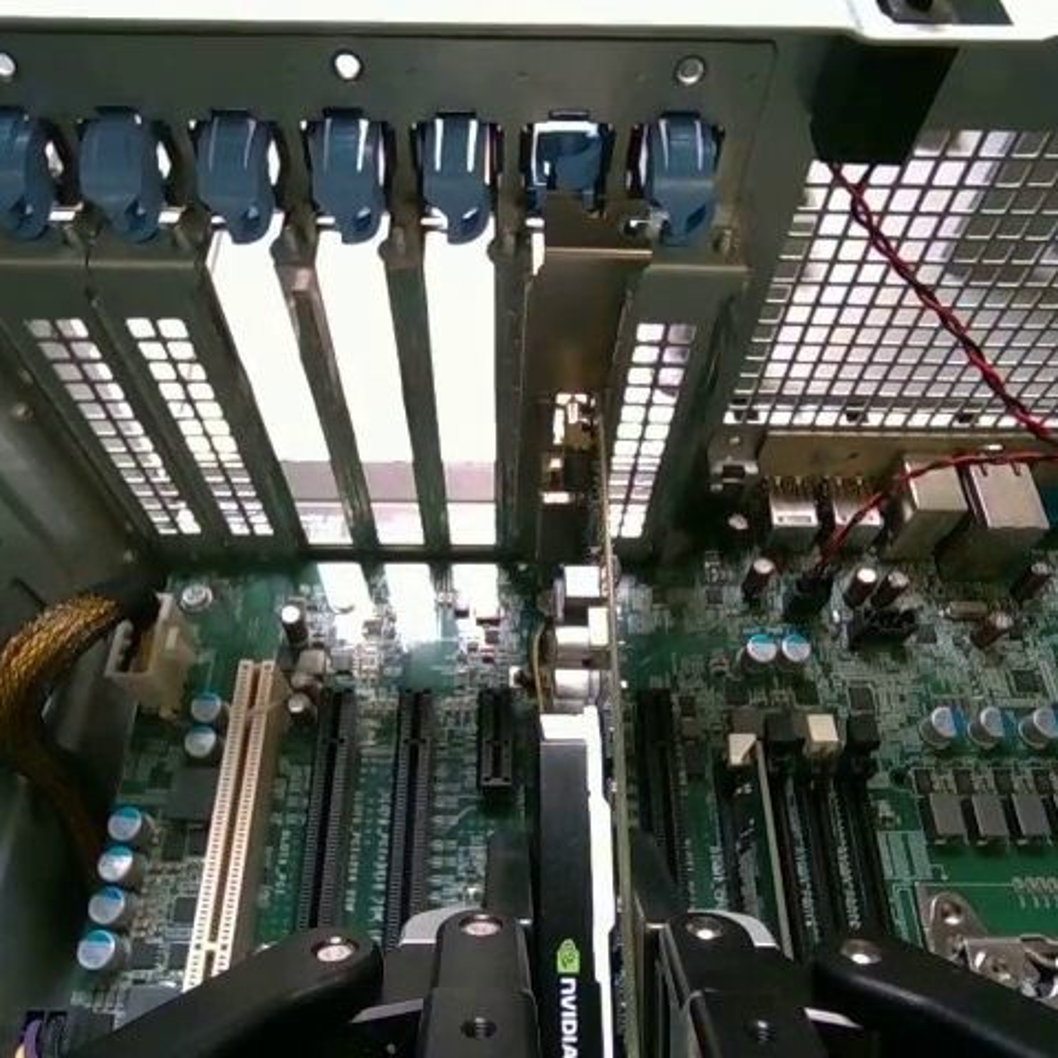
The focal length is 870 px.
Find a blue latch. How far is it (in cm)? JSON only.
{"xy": [5, 148], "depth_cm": 15.1}
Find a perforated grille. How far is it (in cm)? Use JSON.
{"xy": [62, 340], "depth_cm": 17.6}
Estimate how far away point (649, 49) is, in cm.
13.4
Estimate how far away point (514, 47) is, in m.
0.134
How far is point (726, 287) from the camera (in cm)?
16.5
